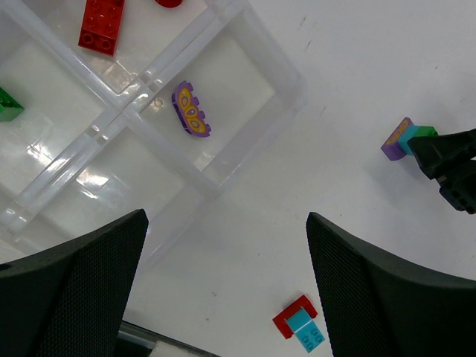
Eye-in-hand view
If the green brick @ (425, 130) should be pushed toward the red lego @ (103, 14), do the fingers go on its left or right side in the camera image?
right
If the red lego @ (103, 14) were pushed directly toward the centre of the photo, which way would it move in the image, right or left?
right
